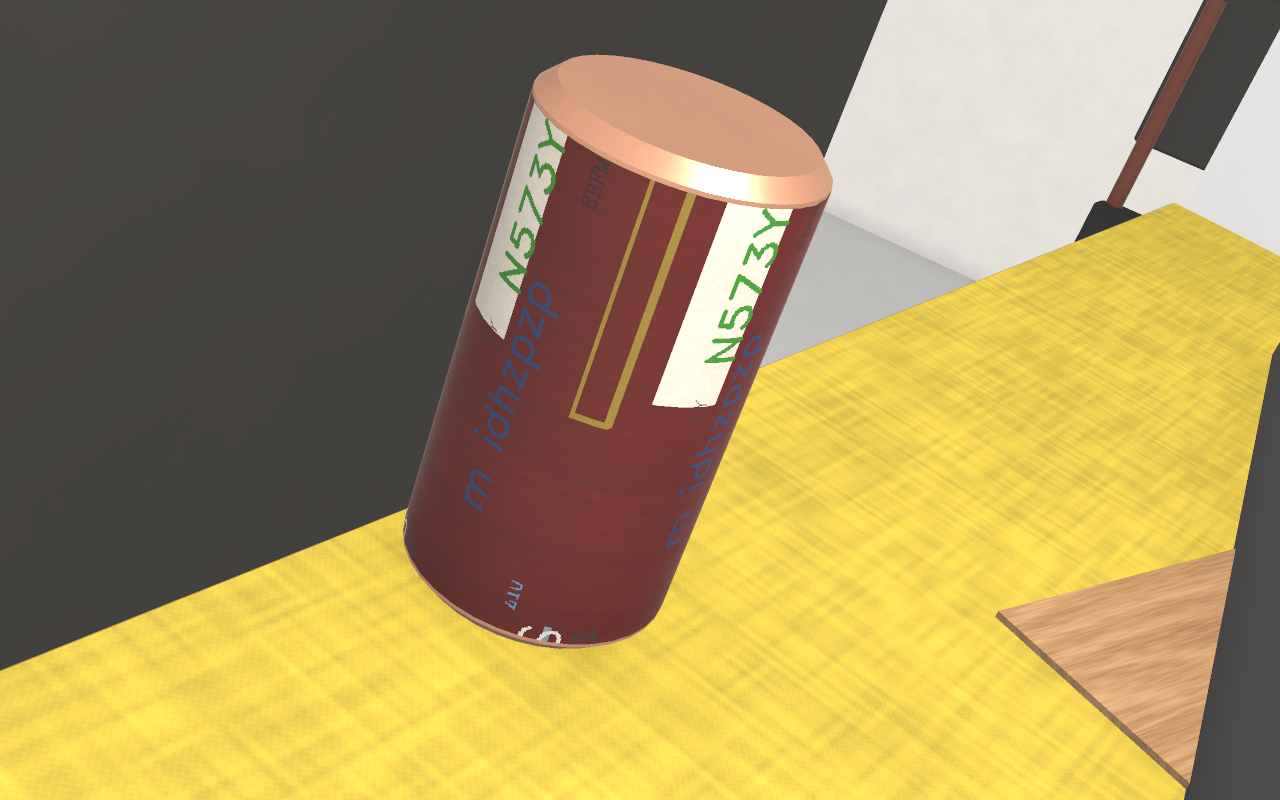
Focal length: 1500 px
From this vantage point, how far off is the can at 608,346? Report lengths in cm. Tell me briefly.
Depth: 30.3 cm.
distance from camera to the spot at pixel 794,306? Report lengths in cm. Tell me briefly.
Somewhere near 291.5 cm.
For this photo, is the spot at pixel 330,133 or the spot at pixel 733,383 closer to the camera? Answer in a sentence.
That's the spot at pixel 733,383.
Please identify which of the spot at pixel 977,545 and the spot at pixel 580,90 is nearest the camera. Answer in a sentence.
The spot at pixel 580,90 is in front.
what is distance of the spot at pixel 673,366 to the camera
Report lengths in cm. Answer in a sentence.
I'd say 30.6 cm.
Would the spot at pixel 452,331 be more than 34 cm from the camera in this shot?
yes
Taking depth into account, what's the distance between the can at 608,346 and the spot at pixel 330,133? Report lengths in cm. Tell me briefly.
roughly 35.2 cm
